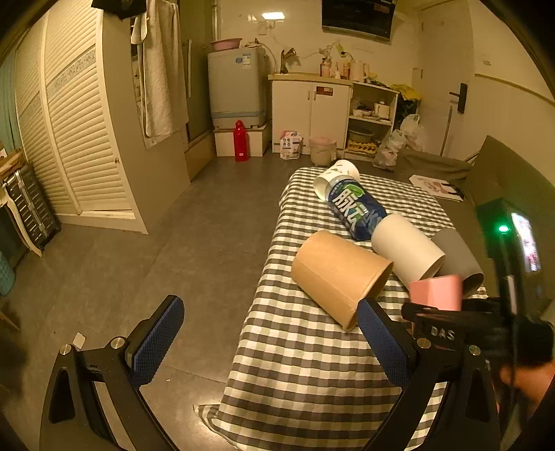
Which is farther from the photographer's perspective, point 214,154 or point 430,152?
point 214,154

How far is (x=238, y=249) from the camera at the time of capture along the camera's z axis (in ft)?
3.370

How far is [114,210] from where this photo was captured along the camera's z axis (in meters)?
1.090

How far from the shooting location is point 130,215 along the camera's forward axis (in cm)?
105.8

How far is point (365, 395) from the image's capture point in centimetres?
15.1

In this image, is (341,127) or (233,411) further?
(341,127)

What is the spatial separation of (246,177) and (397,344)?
5.347 ft

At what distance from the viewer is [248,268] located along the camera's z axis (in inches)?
37.09

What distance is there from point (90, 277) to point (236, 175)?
4.197 feet

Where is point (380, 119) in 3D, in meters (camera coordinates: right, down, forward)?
(1.078, -1.152, 1.653)

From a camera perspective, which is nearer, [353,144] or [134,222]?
[134,222]

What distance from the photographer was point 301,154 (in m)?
1.935

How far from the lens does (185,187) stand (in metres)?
1.473

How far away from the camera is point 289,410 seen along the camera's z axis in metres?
0.148

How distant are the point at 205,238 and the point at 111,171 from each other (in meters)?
0.655

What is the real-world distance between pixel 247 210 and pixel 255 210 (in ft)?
0.164

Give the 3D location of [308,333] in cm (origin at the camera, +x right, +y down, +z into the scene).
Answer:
(4.2, 10.4, 21.2)

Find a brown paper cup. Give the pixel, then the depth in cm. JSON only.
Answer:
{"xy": [340, 274], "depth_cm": 18.6}
